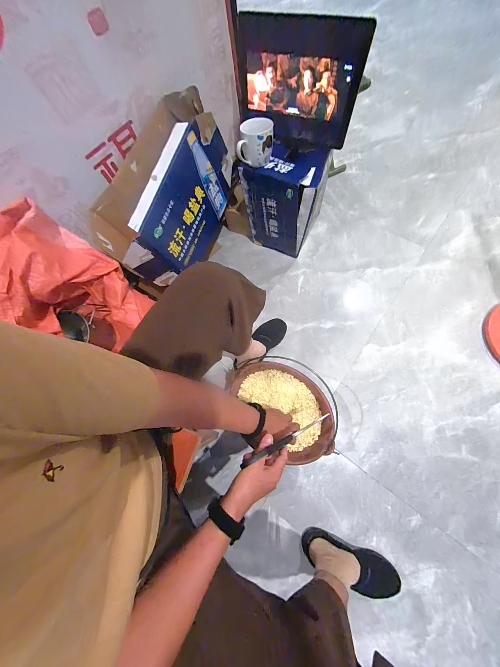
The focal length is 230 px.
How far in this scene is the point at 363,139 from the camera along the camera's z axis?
3.670ft

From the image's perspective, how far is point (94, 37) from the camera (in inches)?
18.03

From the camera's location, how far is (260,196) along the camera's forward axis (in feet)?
2.326

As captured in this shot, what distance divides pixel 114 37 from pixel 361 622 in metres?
1.426

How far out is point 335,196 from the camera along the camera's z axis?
40.36 inches

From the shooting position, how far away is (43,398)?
0.545 feet

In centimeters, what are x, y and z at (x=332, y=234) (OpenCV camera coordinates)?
(33.7, -40.3, 95.0)

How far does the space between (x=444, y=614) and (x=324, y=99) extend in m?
1.326

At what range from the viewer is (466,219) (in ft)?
3.038

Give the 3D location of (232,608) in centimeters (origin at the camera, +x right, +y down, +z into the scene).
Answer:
(-2.6, 42.2, 35.6)

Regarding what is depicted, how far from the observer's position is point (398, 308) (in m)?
0.828

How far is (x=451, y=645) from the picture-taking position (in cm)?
55.8

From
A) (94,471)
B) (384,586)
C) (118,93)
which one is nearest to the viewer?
(94,471)

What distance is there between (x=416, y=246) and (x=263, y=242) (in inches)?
23.32

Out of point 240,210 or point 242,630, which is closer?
point 242,630

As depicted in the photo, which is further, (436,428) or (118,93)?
(436,428)

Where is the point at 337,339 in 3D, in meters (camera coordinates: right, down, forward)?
(0.303, 0.022, 0.803)

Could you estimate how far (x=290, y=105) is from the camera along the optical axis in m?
0.623

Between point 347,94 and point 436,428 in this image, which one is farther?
point 436,428

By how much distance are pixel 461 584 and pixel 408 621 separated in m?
0.165

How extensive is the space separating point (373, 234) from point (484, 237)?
403mm

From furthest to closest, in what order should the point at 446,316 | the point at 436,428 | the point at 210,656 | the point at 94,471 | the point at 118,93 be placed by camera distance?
the point at 446,316, the point at 436,428, the point at 118,93, the point at 210,656, the point at 94,471

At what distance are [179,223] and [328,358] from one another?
62.0cm
